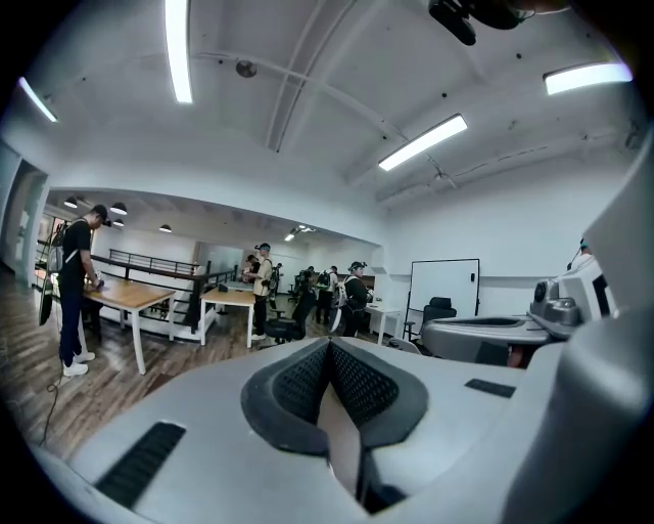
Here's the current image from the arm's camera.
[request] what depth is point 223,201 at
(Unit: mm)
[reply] 2009
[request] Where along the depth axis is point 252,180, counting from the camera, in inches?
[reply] 87.8
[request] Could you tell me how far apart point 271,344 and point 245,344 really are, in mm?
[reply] 416
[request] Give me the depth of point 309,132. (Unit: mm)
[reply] 2041
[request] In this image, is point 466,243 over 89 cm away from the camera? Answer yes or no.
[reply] yes
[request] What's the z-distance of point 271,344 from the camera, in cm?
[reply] 229.1
